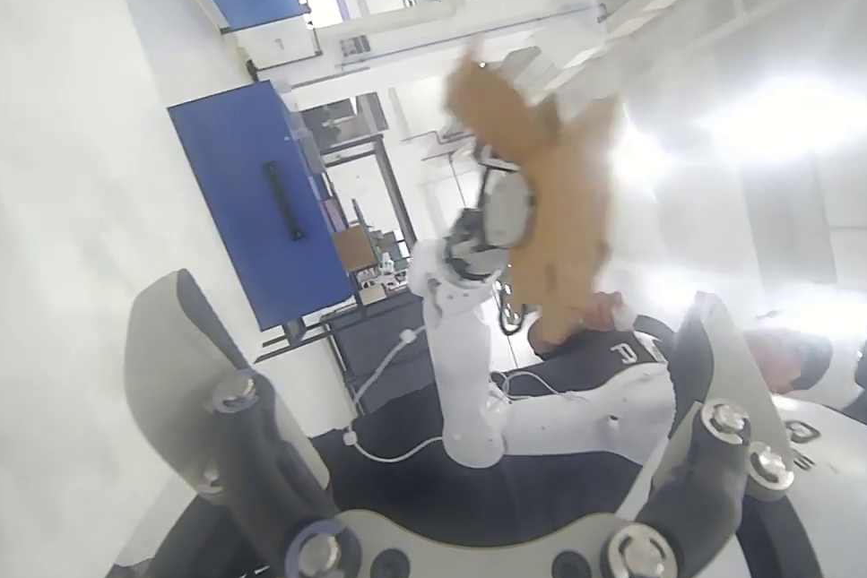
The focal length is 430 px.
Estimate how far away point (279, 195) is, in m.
0.72
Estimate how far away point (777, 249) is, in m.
4.98
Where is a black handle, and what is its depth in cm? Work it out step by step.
Location: (270, 168)
Endpoints: (268, 161), (298, 239)
Size in pixels = √((298 - 268)² + (239 - 161)²) = 84 px
Physical size ≈ 13.7 cm
Depth = focal length × physical size / size in pixels = 430 × 13.7 / 84 = 70.1 cm
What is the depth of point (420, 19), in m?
5.69
